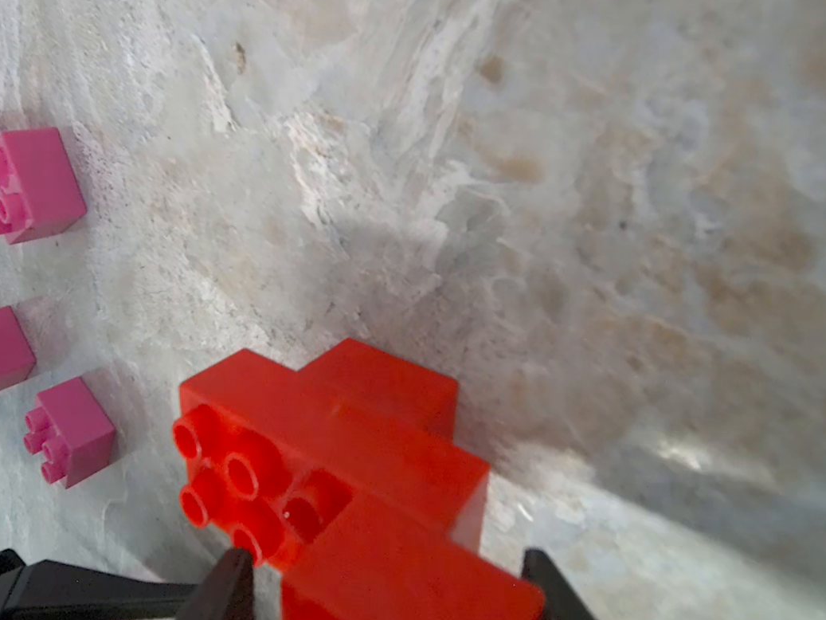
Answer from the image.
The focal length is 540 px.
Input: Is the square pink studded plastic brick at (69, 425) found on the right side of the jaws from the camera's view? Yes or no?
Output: No
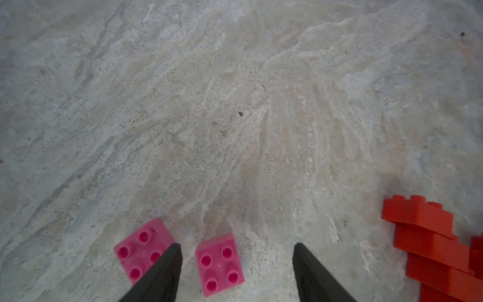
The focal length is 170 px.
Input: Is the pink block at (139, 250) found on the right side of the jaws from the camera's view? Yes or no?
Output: No
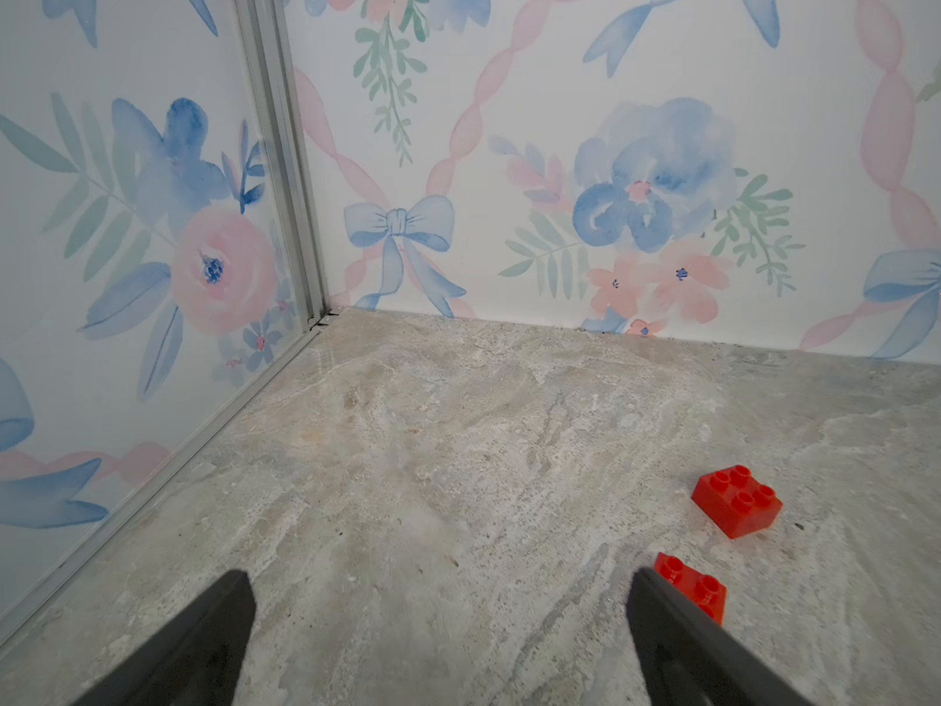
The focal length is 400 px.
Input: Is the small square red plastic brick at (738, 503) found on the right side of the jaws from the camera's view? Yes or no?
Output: Yes
